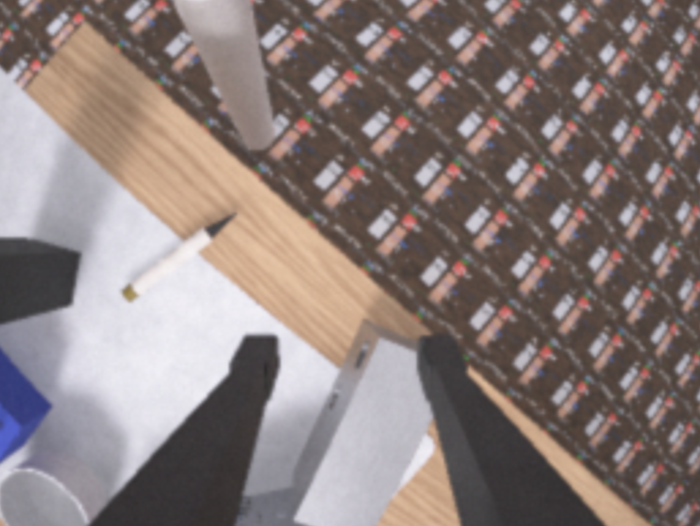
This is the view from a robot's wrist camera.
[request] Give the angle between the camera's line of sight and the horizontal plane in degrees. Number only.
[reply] 84
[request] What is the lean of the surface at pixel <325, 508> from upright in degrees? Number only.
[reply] 90
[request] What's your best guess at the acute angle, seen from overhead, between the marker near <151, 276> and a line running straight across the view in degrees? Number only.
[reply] 35
